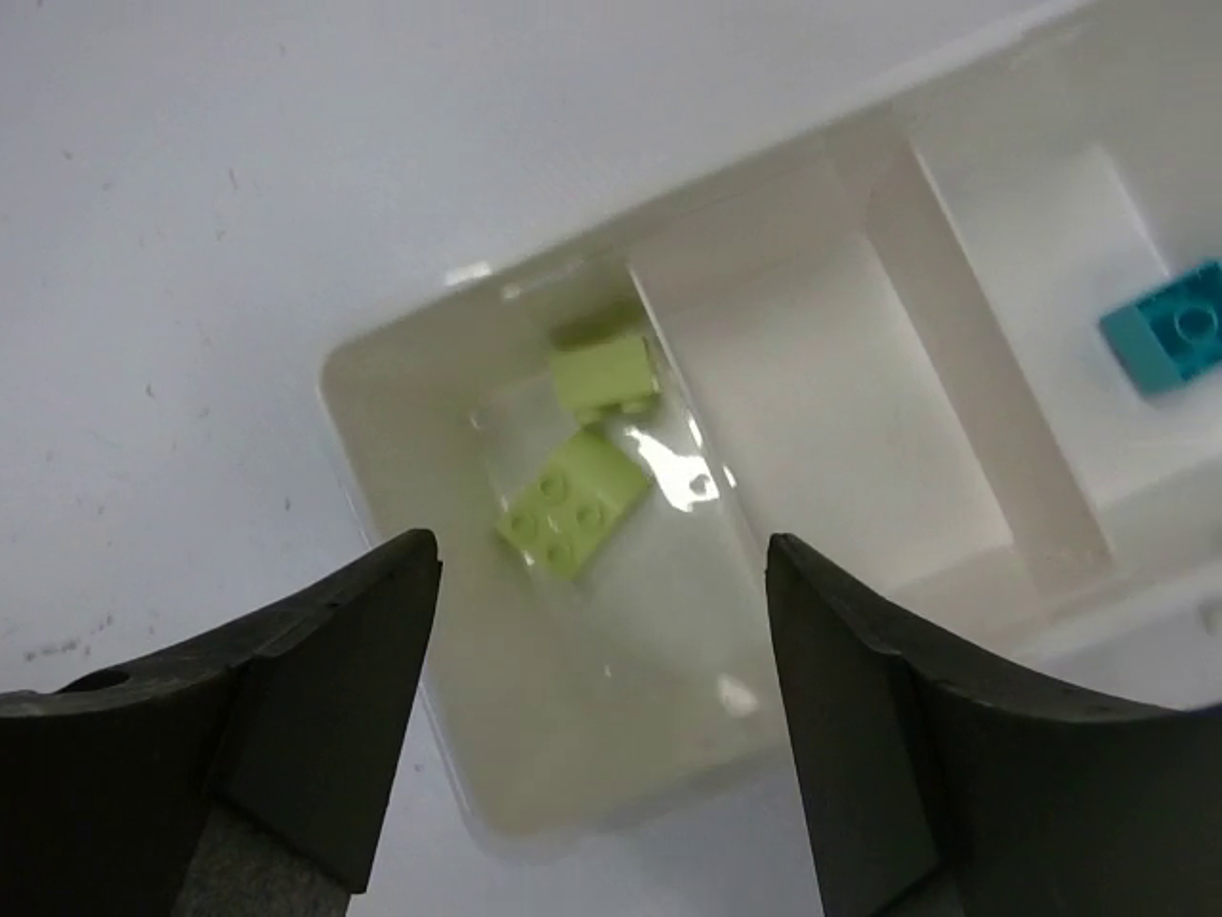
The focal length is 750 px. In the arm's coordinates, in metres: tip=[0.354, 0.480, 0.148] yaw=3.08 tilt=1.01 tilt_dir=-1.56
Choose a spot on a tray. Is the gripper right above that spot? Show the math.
Tray: at (363, 449)
Spot straight below the gripper: (651, 550)
Gap right in the picture ~ -0.070 m
Gap up in the picture ~ 0.026 m
Picture right, in the arm's axes = (cos(yaw), sin(yaw)) = (cos(3.08), sin(3.08)) = (-0.998, 0.062)
Picture up, in the arm's axes = (-sin(yaw), cos(yaw)) = (-0.062, -0.998)
Move = gap right * picture right + gap up * picture up = -0.070 * (-0.998, 0.062) + 0.026 * (-0.062, -0.998) = (0.068, -0.030) m
New position = tip + move = (0.354, 0.480) + (0.068, -0.030) = (0.422, 0.450) m
Distance to move = sqrt(0.068**2 + (-0.030)**2) = 0.074 m
Lined up (within 0.02 m)? 0.074 >= 0.02, so no
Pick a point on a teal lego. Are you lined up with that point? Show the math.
Teal lego: at (1169, 329)
Spot straight below the gripper: (651, 550)
Gap right in the picture ~ 0.169 m
Gap up in the picture ~ 0.072 m
Picture right, in the arm's axes = (cos(yaw), sin(yaw)) = (cos(3.08), sin(3.08)) = (-0.998, 0.062)
Picture up, in the arm's axes = (-sin(yaw), cos(yaw)) = (-0.062, -0.998)
Move = gap right * picture right + gap up * picture up = 0.169 * (-0.998, 0.062) + 0.072 * (-0.062, -0.998) = (-0.173, -0.061) m
New position = tip + move = (0.354, 0.480) + (-0.173, -0.061) = (0.181, 0.419) m
Distance to move = sqrt((-0.173)**2 + (-0.061)**2) = 0.183 m
Lined up (within 0.02 m)? 0.183 >= 0.02, so no
